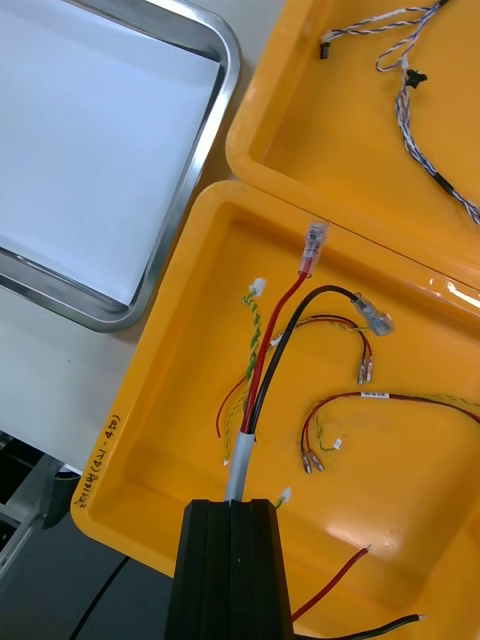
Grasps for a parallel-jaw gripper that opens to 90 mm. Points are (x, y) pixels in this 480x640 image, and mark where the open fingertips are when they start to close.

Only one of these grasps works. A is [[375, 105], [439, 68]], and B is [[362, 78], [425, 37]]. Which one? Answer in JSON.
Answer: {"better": "A", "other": "slips"}

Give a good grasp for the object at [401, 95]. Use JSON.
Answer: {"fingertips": [[384, 82], [436, 82]]}

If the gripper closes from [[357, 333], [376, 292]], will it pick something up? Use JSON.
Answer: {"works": true}

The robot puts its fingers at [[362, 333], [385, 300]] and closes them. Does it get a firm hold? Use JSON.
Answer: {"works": true}

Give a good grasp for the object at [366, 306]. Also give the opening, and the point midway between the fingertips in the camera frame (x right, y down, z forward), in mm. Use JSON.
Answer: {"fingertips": [[352, 325], [370, 289]], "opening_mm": 32, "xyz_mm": [101, -9, 308]}

